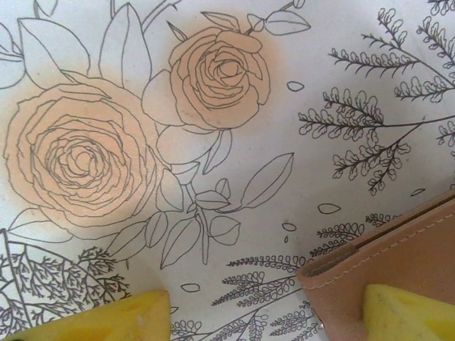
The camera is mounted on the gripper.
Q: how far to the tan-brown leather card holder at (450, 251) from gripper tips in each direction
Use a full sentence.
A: From the current fingertip position, the tan-brown leather card holder is reached by moving 2.1 inches right, 0.6 inches up and 0.2 inches forward.
